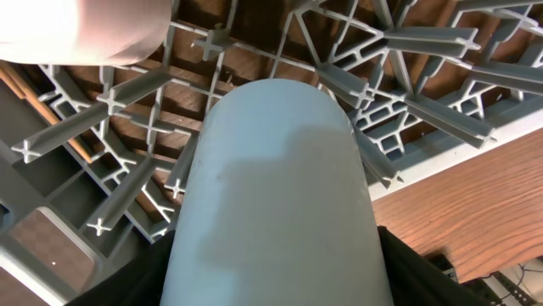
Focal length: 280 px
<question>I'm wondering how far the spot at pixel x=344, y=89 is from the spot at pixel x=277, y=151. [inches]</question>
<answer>About 2.9 in</answer>
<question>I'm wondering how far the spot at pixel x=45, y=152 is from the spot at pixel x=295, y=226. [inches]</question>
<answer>About 5.6 in</answer>
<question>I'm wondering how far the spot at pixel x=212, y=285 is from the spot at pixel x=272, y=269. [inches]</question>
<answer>About 0.6 in</answer>
